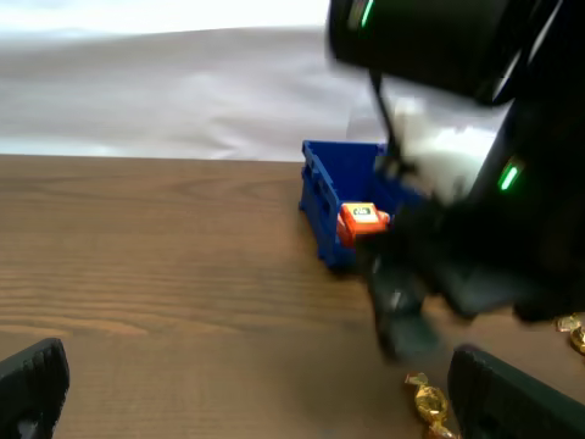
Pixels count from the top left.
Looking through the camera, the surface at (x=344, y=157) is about 0.501 m away.
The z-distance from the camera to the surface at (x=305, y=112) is 0.595 m.
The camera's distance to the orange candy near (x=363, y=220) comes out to 0.408 m.
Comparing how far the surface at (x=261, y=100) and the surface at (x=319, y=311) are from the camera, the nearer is the surface at (x=319, y=311).
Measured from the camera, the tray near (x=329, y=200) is 0.393 m away.
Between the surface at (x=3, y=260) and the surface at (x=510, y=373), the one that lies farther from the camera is the surface at (x=3, y=260).
